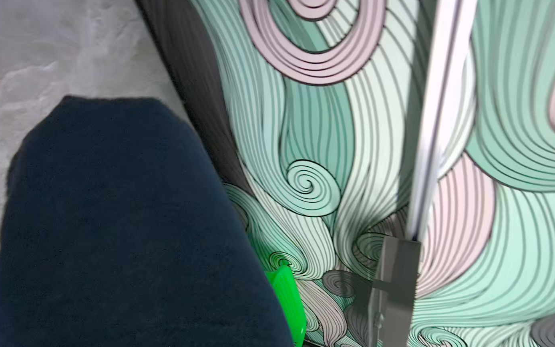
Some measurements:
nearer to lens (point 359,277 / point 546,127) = point 546,127
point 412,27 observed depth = 29.8 cm
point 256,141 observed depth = 50.0 cm
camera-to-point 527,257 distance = 38.2 cm
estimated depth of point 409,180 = 40.7 cm
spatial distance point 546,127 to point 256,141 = 39.4 cm
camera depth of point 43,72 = 31.0 cm
